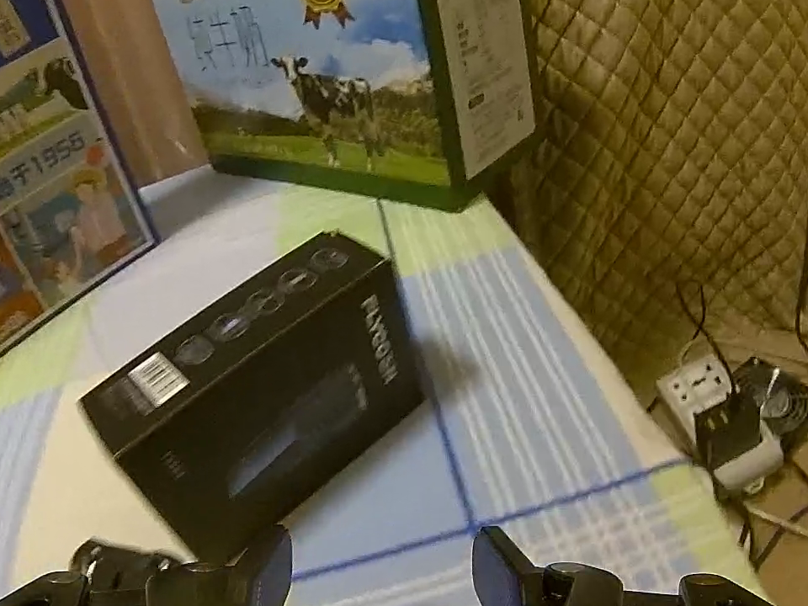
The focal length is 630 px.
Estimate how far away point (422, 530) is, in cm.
24.3
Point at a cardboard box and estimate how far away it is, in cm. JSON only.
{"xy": [362, 52], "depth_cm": 35.1}
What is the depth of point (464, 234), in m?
0.39
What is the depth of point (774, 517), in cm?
51.6
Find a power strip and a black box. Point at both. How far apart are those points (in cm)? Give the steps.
Power strip: pixel (699, 386), depth ≈ 57.3 cm
Black box: pixel (245, 409), depth ≈ 22.1 cm
Offset across the image ≈ 36.3 cm
Depth offset = 57.3 - 22.1 = 35.2 cm
Total distance = √(offset across the image² + depth offset²) = √(36.3² + 35.2²) = 50.6 cm
